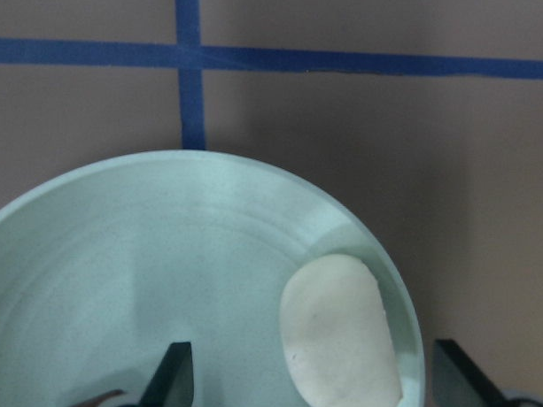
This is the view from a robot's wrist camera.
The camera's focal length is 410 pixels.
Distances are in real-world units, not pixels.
A straight line from point [440, 249] to point [267, 287] would be 88 millimetres long.
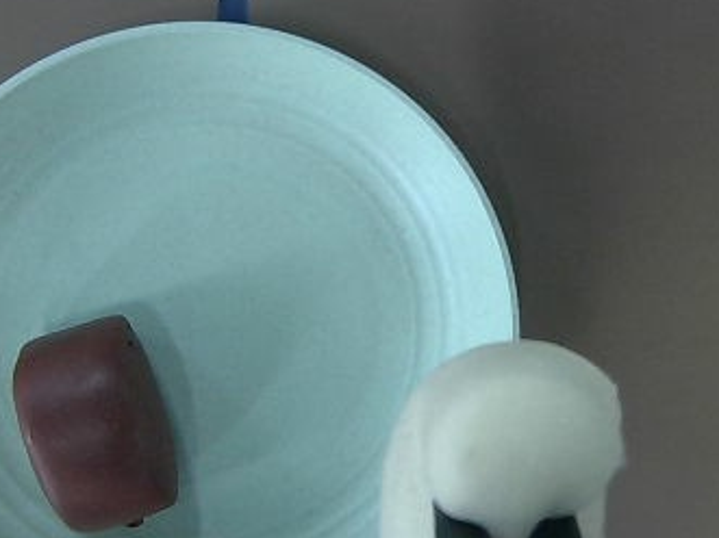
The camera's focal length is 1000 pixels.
A straight line from point [648, 120] to point [583, 432] would be 216 millimetres long.
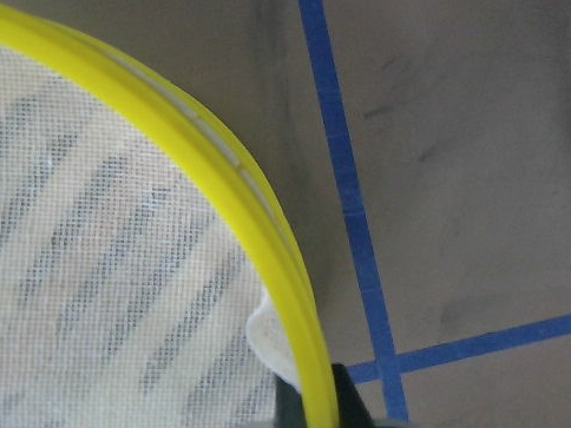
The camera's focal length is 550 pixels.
A straight line from point [105, 39] to point [5, 335] would be 133 millimetres long.
